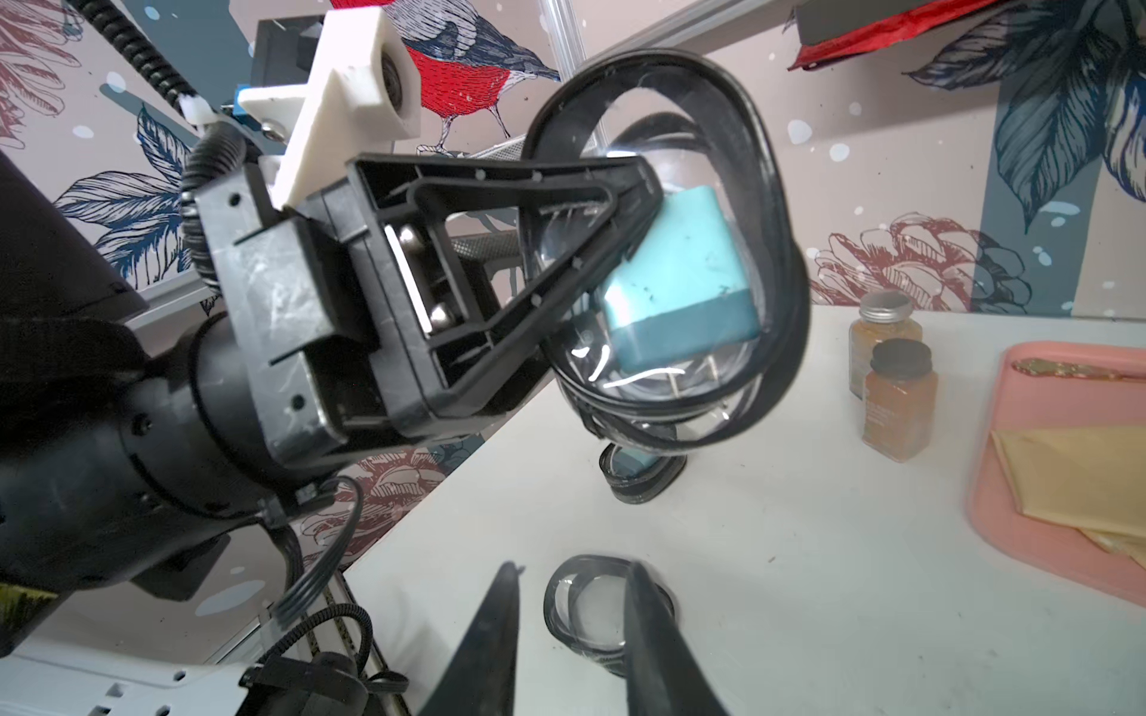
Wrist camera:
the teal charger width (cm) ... 4
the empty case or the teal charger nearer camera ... teal charger
